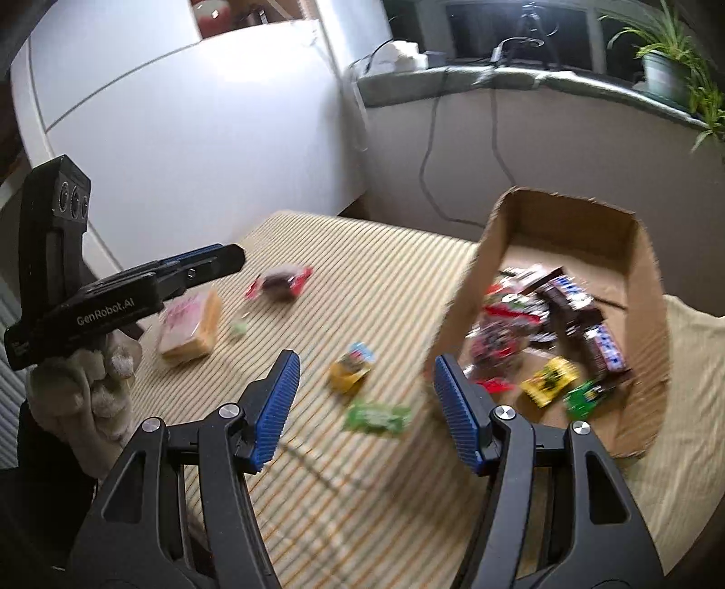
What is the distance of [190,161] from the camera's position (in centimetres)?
37.9

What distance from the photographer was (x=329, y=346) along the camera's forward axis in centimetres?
26.5

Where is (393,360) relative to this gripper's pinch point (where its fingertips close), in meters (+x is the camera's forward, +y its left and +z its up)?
(0.110, -0.024, -0.029)

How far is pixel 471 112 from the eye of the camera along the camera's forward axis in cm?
44.7

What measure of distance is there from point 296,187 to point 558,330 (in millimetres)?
567

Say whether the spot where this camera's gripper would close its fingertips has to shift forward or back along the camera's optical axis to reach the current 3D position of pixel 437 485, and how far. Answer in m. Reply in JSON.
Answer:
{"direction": "forward", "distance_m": 0.024}

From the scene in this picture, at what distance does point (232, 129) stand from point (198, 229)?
0.20 metres

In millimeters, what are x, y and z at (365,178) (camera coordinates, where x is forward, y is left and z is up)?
(742, -5, 300)

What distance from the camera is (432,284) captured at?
0.29m

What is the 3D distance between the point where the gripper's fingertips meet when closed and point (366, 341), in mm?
132

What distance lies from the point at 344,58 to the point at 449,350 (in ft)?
2.37

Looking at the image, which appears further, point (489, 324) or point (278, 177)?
point (278, 177)

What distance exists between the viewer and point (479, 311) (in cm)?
24.3

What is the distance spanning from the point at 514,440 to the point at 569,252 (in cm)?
29.2

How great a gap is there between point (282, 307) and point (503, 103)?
521mm

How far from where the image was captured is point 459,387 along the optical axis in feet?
0.29

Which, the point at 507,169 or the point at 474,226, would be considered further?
the point at 474,226

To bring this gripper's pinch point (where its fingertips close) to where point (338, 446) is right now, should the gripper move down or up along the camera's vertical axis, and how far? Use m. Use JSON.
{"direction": "down", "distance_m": 0.089}

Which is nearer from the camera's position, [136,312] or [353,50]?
[136,312]

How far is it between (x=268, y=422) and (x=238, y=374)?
220 millimetres

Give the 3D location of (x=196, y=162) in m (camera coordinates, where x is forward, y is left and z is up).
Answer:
(0.390, 0.293, 0.215)

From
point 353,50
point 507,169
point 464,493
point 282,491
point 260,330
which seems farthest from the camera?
point 353,50

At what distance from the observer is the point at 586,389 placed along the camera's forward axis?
148 mm

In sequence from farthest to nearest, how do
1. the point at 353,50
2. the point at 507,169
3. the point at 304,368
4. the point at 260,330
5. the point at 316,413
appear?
the point at 353,50, the point at 507,169, the point at 260,330, the point at 304,368, the point at 316,413

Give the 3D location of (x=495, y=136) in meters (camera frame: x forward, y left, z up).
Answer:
(0.453, -0.260, 0.296)

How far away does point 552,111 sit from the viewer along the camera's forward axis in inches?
13.66

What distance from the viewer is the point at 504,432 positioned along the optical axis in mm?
65
